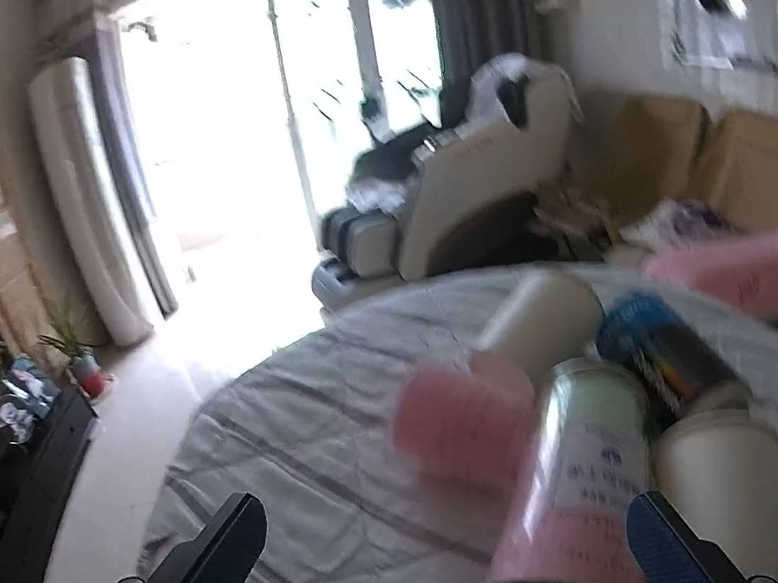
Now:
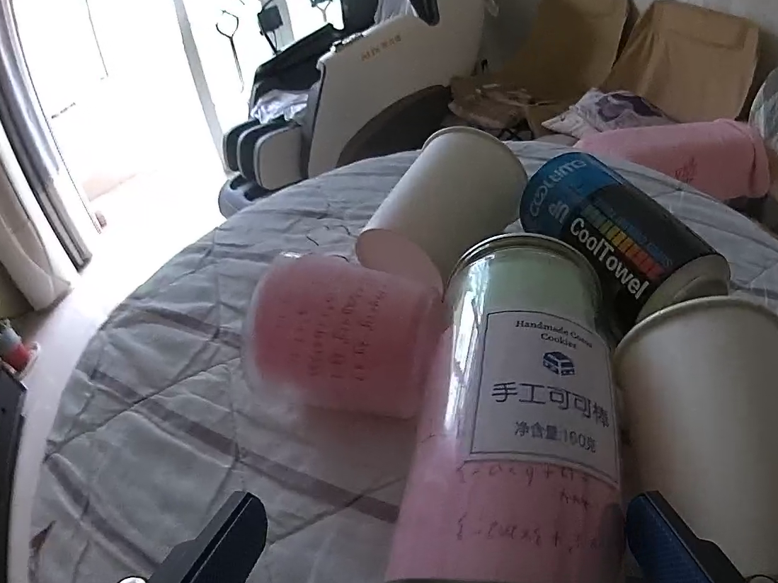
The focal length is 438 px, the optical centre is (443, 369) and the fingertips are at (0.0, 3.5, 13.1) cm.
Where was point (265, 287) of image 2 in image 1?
[407, 388]
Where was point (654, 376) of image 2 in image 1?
[678, 469]
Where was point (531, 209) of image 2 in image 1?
[606, 338]
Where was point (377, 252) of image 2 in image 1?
[487, 368]
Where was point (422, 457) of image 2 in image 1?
[514, 514]
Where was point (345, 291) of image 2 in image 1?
[465, 396]
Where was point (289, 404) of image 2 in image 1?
[408, 471]
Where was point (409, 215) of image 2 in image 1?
[510, 340]
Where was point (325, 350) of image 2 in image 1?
[446, 437]
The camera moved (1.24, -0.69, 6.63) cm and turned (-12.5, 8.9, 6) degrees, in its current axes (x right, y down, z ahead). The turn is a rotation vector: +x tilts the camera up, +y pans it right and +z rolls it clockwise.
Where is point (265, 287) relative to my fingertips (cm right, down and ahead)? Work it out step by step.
Match in image 1: (407, 388)
Lens distortion: too large to triangulate
Estimated depth ~ 15.9 cm
Right of the camera ~ -7.0 cm
Down from the camera ~ -3.2 cm
From the fingertips = (right, down, depth) - fingertips = (-7.0, -3.2, 15.9) - (0.0, 3.5, 13.1) = (-7.0, -6.7, 2.8) cm
If I closed now, would that point be between the fingertips? no
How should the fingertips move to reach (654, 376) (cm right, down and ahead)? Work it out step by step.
Match in image 1: (678, 469)
Lens distortion: too large to triangulate
Estimated depth ~ 12.7 cm
Right of the camera ~ 6.7 cm
Down from the camera ~ 0.2 cm
From the fingertips = (right, down, depth) - fingertips = (6.7, 0.2, 12.7) - (0.0, 3.5, 13.1) = (6.7, -3.3, -0.4) cm
If I closed now, would that point be between the fingertips? no
